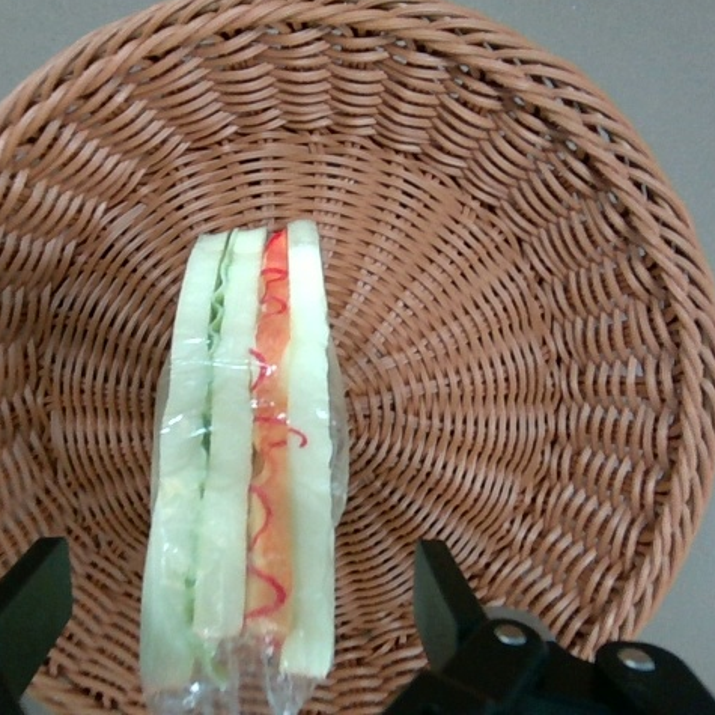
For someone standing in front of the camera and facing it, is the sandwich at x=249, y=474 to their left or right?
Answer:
Right
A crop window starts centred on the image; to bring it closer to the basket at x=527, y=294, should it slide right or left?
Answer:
Right
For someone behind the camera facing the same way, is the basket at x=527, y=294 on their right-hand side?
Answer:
Yes
